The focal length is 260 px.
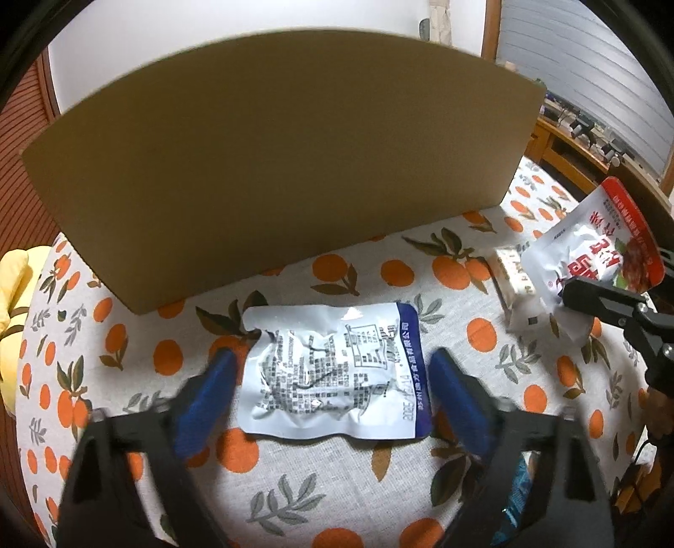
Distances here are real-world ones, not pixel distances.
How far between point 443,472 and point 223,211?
0.153 meters

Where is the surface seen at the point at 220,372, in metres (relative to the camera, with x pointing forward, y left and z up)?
(0.091, 0.045, -0.037)

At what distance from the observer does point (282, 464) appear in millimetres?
88

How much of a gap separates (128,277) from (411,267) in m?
0.163

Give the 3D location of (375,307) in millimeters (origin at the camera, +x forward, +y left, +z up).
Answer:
(127, -20, -14)

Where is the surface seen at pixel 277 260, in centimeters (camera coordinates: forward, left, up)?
(14.6, 3.3, 1.1)

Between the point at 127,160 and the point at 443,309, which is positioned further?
the point at 443,309

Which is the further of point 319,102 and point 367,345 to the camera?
point 367,345

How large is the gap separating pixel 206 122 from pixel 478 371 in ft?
0.531

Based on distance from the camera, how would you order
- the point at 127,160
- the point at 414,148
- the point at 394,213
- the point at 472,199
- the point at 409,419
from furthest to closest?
1. the point at 472,199
2. the point at 394,213
3. the point at 414,148
4. the point at 409,419
5. the point at 127,160

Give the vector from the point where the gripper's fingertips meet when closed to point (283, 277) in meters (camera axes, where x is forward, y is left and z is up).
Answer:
(0.017, 0.030, 0.036)

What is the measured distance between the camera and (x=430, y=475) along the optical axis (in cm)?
8.4

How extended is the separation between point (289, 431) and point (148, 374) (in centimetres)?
8.5

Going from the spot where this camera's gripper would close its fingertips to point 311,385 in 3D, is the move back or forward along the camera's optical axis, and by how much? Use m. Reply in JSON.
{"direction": "back", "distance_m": 0.036}

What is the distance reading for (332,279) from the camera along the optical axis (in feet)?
0.483

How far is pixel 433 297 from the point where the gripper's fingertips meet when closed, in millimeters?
62

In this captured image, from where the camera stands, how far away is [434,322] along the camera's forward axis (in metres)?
0.131

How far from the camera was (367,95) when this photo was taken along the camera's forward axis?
0.084 metres

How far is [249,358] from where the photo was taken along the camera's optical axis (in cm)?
10.1

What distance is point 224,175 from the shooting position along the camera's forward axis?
0.297ft

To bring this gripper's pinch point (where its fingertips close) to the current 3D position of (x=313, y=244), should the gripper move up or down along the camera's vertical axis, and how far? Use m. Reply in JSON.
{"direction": "up", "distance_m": 0.055}

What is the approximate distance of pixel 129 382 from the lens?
0.102 m

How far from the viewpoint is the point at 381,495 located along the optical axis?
0.079 meters

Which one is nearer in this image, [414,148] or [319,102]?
[319,102]

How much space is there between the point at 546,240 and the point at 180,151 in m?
0.175

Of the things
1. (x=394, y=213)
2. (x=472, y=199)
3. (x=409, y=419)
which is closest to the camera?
(x=409, y=419)

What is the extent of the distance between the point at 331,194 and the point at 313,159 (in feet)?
0.078
